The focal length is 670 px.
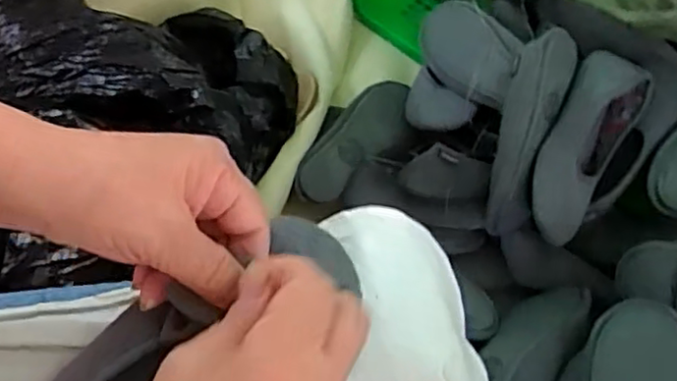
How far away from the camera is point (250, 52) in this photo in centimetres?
78.9

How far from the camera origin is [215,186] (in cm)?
30.5

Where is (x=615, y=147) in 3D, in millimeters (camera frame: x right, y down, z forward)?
(329, -51, 791)

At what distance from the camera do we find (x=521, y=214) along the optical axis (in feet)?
2.619

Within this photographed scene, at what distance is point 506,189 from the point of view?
0.779 meters

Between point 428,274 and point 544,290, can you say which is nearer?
point 428,274

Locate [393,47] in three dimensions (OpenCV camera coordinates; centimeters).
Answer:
(8.6, -22.4, 104.2)

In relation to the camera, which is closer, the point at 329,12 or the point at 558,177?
the point at 558,177

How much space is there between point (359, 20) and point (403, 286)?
0.722 m

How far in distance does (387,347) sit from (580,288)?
47.1cm

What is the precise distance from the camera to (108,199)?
27.8 centimetres

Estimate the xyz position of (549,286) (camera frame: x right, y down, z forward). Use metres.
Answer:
(0.252, 0.114, 0.793)

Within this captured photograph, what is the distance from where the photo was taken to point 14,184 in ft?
0.909

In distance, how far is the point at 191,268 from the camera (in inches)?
11.53

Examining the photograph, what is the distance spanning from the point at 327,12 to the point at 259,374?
88.3cm

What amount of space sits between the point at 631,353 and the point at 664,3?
40.4cm

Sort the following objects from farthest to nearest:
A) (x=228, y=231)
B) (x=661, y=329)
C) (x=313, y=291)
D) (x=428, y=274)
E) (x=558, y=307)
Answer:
1. (x=558, y=307)
2. (x=661, y=329)
3. (x=428, y=274)
4. (x=228, y=231)
5. (x=313, y=291)

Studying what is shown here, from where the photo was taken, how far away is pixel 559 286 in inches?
30.82

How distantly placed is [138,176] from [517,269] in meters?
0.613

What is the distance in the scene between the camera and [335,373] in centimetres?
26.2

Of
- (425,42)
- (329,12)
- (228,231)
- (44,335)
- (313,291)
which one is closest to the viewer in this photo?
(313,291)

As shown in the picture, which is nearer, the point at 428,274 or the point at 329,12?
the point at 428,274

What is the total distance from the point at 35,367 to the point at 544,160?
58.0 cm
